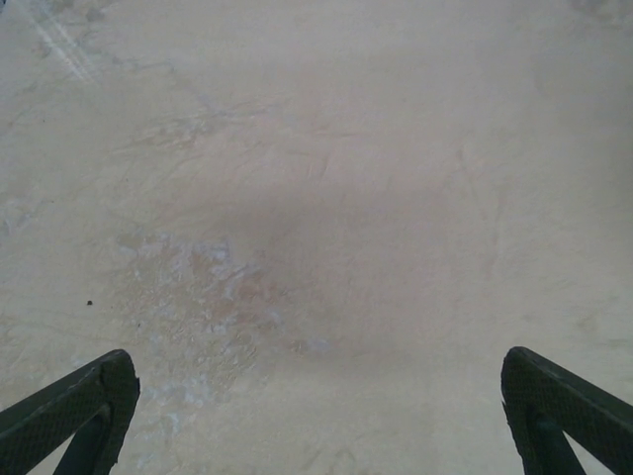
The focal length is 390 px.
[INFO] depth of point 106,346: 20.9 cm
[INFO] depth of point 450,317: 19.7 cm
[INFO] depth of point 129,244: 23.3 cm
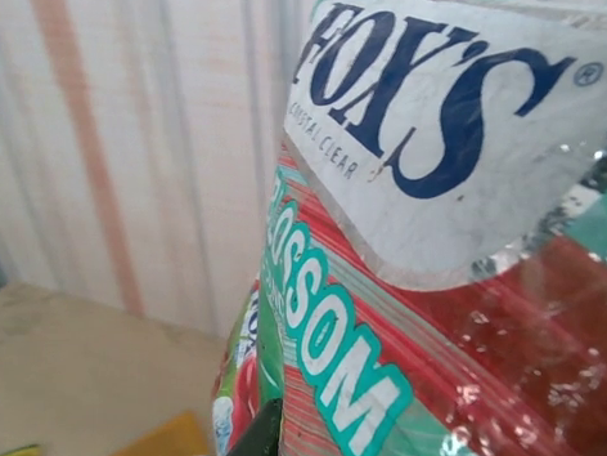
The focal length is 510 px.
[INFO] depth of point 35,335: 74.7 cm
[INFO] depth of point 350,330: 7.2 cm
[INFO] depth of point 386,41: 8.8 cm
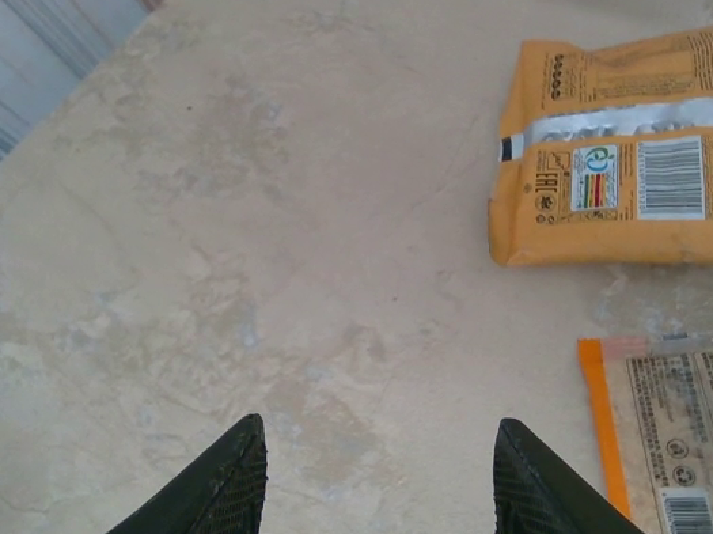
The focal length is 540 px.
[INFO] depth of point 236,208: 37.4 cm
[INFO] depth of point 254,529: 9.1 cm
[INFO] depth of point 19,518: 31.7 cm
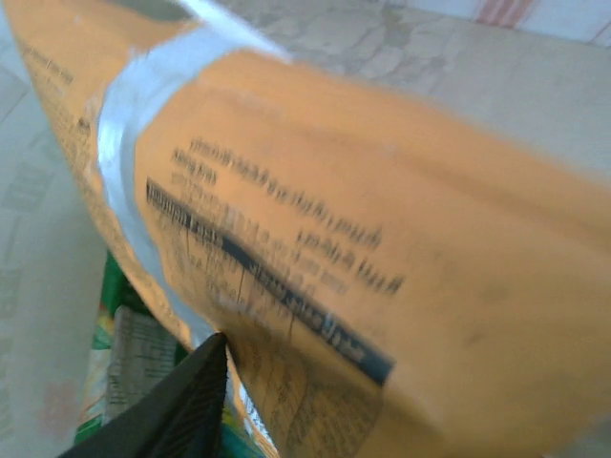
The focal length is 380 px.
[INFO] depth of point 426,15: 35.7 cm
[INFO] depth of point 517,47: 34.6 cm
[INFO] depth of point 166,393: 6.9 cm
